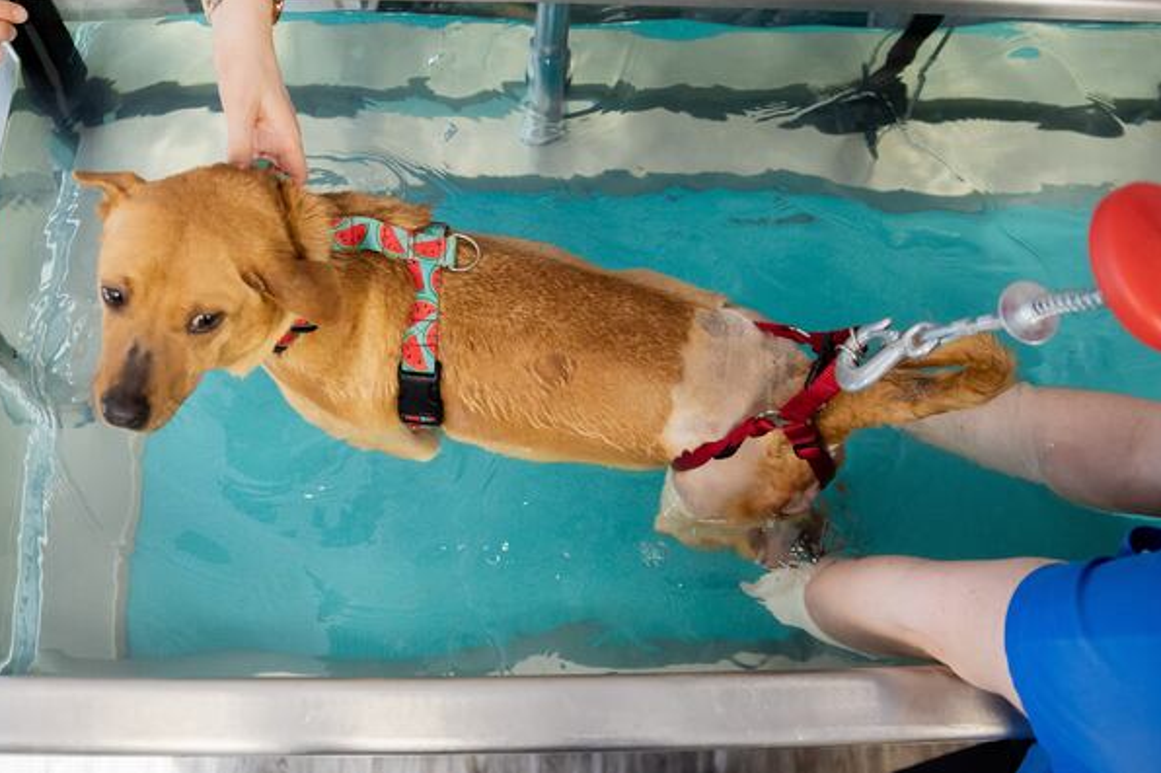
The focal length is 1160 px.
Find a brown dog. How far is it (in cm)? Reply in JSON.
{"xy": [497, 345], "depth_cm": 101.8}
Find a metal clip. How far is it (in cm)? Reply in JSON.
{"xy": [883, 357], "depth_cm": 83.4}
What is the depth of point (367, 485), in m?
1.243
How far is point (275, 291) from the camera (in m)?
0.926
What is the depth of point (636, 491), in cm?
122.1
